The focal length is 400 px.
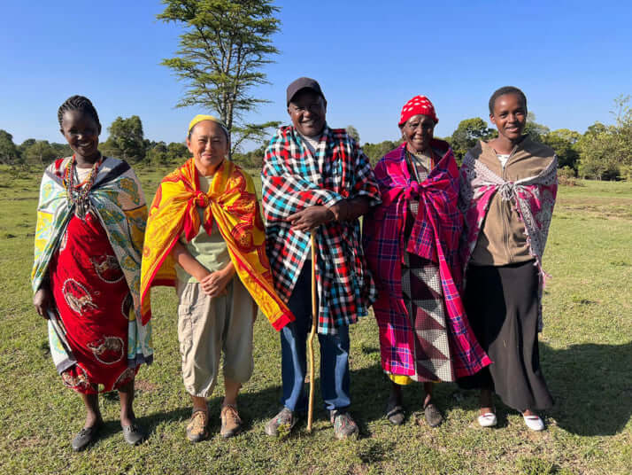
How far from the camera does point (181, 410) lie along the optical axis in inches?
120

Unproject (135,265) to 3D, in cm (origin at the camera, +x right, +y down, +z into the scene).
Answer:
(-121, 19, 271)

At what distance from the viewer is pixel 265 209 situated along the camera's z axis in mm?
2627

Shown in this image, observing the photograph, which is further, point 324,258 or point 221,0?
point 221,0

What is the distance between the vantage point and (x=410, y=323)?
2.87m

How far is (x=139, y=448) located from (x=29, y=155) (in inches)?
1859

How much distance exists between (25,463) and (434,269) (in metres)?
2.89

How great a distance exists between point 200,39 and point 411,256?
25995 millimetres

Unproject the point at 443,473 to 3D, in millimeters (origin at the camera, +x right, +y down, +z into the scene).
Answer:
(766, 1422, 2434)

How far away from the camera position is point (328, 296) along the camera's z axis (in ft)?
8.73

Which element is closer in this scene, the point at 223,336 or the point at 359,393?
the point at 223,336

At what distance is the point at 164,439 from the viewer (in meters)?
2.72

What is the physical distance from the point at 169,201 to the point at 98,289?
0.76 meters

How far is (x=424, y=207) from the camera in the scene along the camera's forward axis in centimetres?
276

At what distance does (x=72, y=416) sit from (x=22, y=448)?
1.22ft

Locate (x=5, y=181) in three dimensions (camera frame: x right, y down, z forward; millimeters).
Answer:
(-18255, -3307, 23750)

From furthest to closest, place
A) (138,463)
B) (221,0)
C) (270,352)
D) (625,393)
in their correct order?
1. (221,0)
2. (270,352)
3. (625,393)
4. (138,463)

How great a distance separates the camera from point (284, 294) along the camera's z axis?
105 inches

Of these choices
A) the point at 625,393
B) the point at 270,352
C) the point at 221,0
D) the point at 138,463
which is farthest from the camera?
the point at 221,0

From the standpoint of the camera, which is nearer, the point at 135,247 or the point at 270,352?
the point at 135,247

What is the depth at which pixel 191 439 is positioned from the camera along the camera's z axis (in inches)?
106

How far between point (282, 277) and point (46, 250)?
1508 mm

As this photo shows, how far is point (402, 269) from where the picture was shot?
9.39ft
